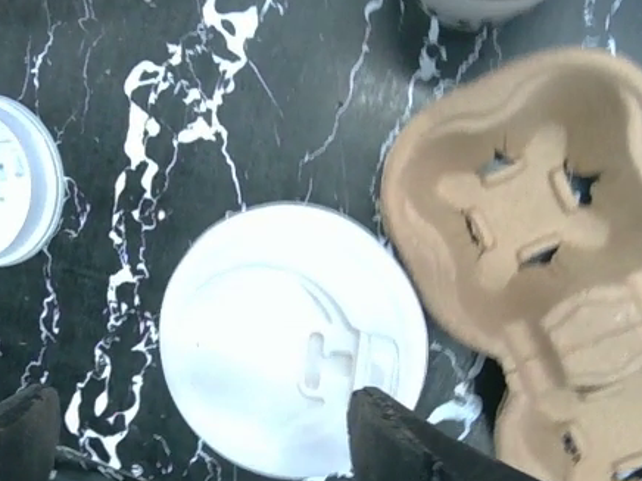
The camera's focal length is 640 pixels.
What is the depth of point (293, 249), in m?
0.20
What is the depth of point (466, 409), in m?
0.31
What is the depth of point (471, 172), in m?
0.28
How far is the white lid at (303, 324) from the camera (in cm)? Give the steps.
True span ≈ 8.6 cm
Edges: (196, 434), (382, 244)
Span in the image = √((382 - 196)² + (434 - 244)²) = 266 px
Distance from the camera = focal length × true span / span in the image = 640 × 8.6 / 266 = 20.7 cm
